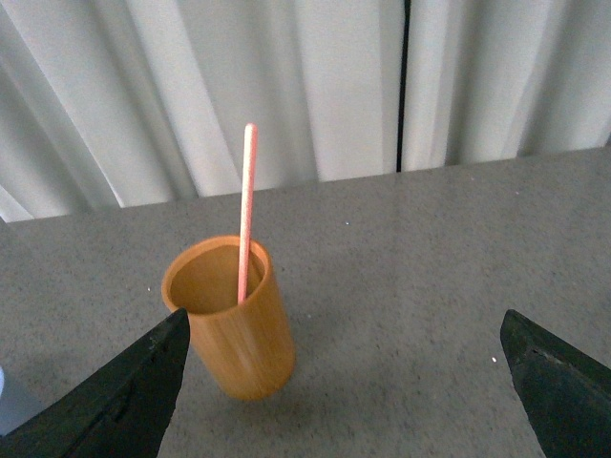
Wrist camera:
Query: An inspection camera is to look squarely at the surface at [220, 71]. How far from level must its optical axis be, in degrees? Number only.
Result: 3
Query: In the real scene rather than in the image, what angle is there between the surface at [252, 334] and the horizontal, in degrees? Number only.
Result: 89
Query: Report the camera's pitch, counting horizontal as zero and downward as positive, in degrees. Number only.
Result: 40
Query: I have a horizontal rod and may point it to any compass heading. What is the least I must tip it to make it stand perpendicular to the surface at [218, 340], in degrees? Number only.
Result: 3
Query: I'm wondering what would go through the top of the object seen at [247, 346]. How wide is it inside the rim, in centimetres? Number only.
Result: 7.2
